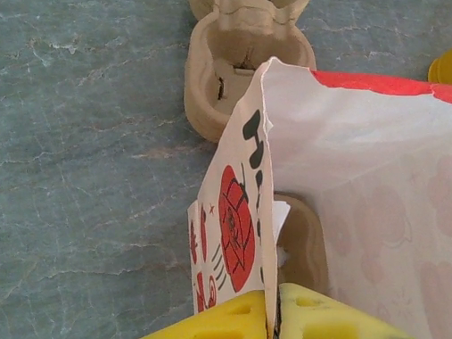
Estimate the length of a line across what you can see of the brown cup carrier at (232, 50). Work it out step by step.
Real size ≈ 10.5 cm
Edges: (189, 50), (312, 50)
Size in pixels = 312 − 189 = 123 px
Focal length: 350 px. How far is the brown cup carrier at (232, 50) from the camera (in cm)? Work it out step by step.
Depth = focal length × real size ÷ size in pixels = 350 × 10.5 ÷ 123 = 29.9 cm
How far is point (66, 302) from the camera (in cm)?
27.5
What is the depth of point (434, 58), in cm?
48.8
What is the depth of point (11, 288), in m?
0.265
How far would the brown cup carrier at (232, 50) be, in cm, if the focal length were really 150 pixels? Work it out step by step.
Depth = focal length × real size ÷ size in pixels = 150 × 10.5 ÷ 123 = 12.8 cm
